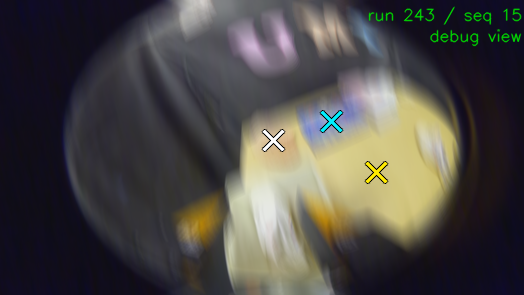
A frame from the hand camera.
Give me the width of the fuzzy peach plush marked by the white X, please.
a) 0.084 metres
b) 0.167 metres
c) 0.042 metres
b) 0.167 metres
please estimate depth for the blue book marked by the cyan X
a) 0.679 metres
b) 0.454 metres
b) 0.454 metres
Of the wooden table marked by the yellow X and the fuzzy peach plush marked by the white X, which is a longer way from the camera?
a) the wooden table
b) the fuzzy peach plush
b) the fuzzy peach plush
